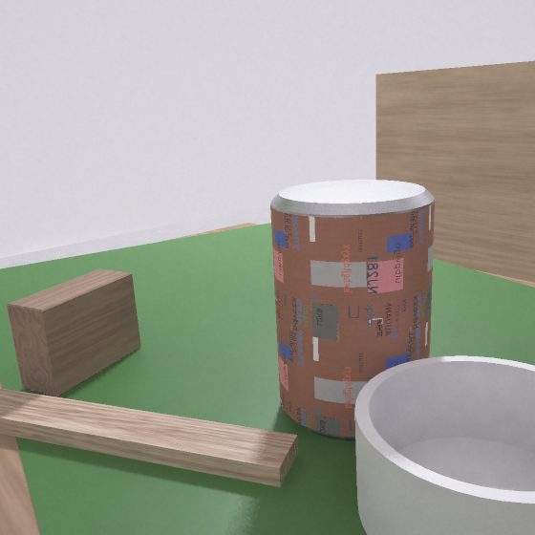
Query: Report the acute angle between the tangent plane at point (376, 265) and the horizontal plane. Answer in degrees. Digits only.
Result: 90
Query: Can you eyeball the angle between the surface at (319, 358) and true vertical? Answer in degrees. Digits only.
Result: 0
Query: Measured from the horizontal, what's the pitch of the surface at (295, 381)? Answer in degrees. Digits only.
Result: 90
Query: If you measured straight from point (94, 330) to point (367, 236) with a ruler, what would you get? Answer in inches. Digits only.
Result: 7
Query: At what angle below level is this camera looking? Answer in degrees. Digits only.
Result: 16
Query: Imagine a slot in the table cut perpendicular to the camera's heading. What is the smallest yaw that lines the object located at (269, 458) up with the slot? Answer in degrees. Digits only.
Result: 20
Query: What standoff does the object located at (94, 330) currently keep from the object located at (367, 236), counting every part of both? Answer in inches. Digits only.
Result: 4
